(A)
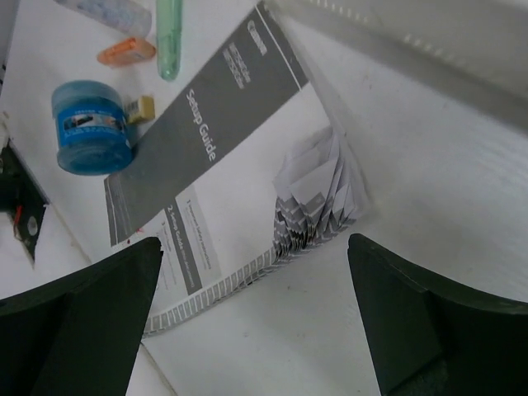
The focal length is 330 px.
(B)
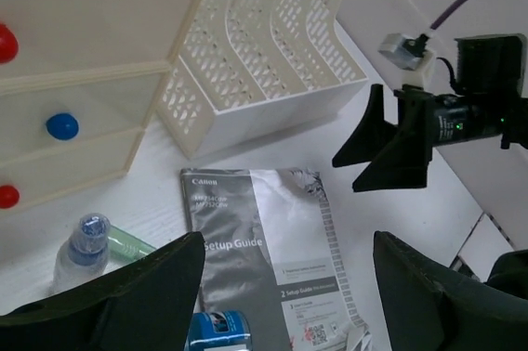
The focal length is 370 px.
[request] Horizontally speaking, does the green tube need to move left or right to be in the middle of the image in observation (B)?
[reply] right
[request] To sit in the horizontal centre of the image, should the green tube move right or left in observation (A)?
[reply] right
